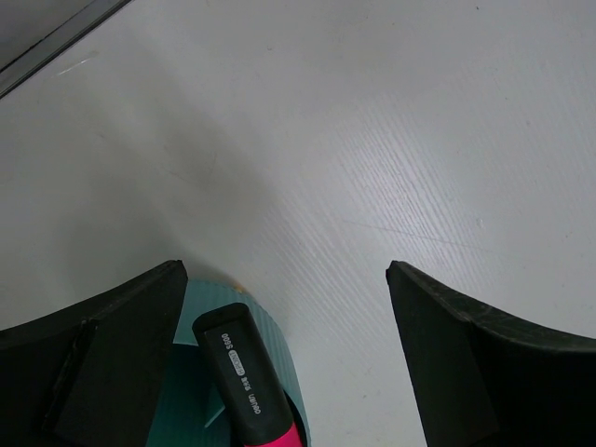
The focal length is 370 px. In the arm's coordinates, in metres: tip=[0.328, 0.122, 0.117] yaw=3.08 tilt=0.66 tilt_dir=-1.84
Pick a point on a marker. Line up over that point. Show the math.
Marker: pixel (233, 348)
Going straight down, the gripper lands at: (268, 215)
Offset right in the image ≈ -0.023 m
Offset up in the image ≈ -0.031 m
Image right, in the arm's axes = (cos(yaw), sin(yaw)) = (cos(3.08), sin(3.08)) = (-0.998, 0.062)
Image up, in the arm's axes = (-sin(yaw), cos(yaw)) = (-0.062, -0.998)
Move = offset right × image right + offset up × image up = -0.023 × (-0.998, 0.062) + (-0.031) × (-0.062, -0.998) = (0.025, 0.030) m
Target = tip + move = (0.328, 0.122) + (0.025, 0.030) = (0.353, 0.152) m
Distance to move = √(0.025² + 0.030²) = 0.039 m
Lined up already (within 0.02 m)? 0.039 ≥ 0.02, so no
